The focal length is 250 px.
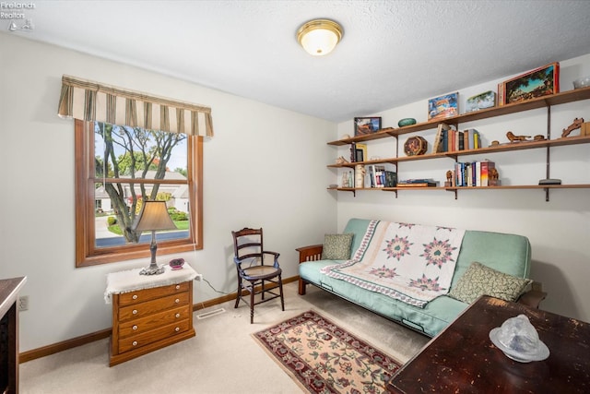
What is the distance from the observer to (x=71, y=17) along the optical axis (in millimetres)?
1678

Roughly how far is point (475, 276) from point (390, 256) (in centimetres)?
90

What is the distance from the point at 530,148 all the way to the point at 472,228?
3.07 feet

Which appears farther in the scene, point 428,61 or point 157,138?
point 157,138

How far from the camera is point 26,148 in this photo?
192cm

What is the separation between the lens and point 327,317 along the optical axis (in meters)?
2.58

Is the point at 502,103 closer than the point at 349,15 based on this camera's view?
No

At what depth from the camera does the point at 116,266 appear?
229 cm

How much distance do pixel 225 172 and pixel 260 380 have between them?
81.5 inches

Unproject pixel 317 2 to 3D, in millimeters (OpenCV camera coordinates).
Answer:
(139, -1201, 1521)

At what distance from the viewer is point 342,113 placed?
12.0 feet

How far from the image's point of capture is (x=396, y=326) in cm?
242

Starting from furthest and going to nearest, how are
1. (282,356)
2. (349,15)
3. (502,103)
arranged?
1. (502,103)
2. (282,356)
3. (349,15)

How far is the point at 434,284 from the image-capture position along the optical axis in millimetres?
2383

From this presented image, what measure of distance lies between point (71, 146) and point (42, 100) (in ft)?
1.26

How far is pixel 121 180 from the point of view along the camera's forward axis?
7.69 feet

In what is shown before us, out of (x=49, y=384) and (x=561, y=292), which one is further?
(x=561, y=292)

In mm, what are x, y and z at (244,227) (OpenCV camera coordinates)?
(-633, 383, 3104)

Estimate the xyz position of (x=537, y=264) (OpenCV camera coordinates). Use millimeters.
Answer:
(2283, 633, 2314)

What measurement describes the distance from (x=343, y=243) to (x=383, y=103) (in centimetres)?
192

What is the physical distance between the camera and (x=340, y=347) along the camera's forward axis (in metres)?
2.08

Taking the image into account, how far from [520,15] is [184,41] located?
237 cm

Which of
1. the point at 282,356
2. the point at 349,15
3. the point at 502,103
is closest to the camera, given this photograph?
the point at 349,15
